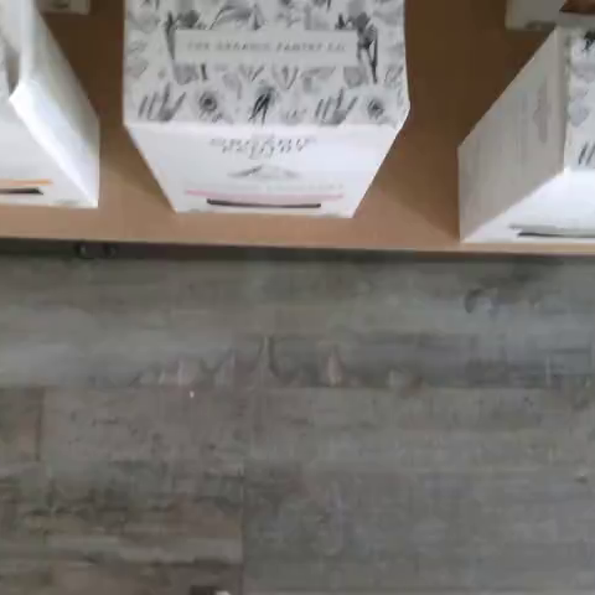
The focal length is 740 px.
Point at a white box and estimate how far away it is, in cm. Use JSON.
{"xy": [268, 105], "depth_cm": 31.8}
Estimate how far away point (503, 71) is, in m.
0.51
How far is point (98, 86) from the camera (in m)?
0.50
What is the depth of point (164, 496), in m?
0.54
